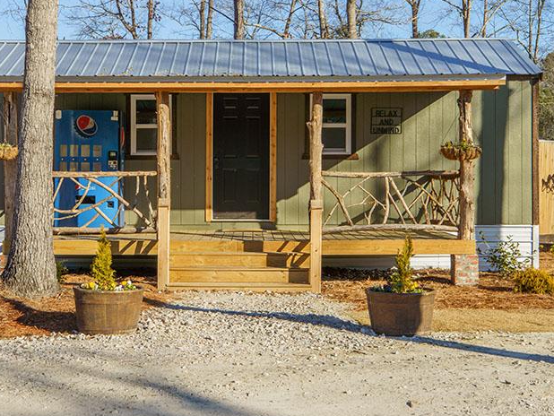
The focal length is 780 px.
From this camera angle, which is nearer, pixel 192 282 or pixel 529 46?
pixel 192 282

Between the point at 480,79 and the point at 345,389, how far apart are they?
5873 millimetres

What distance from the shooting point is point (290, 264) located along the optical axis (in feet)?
30.7

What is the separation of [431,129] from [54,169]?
202 inches

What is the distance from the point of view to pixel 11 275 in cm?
794

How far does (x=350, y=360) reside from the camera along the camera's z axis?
19.4 feet

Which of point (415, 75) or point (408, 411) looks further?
point (415, 75)

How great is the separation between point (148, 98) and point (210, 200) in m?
1.63

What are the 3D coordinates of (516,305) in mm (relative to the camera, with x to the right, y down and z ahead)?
(2534, 1025, 8492)

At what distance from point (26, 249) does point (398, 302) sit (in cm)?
380

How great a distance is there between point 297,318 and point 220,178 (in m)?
3.62

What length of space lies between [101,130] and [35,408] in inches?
247

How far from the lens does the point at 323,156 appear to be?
10690 millimetres

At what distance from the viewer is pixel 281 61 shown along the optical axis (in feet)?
33.9

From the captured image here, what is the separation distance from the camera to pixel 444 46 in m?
11.0

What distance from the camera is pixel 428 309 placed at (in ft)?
22.2

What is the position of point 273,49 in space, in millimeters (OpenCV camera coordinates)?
(-44, -2213, 10879)

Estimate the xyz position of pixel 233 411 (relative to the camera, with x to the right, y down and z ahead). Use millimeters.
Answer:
(-258, 1197, 4651)

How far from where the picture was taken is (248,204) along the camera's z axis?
10.7 meters

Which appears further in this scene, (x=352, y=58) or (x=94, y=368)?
(x=352, y=58)

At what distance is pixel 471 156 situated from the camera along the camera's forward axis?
913cm

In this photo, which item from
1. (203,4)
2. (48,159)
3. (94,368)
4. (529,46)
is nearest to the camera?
(94,368)

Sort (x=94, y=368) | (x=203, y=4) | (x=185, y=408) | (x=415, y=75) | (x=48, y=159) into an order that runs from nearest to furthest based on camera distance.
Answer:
(x=185, y=408) < (x=94, y=368) < (x=48, y=159) < (x=415, y=75) < (x=203, y=4)
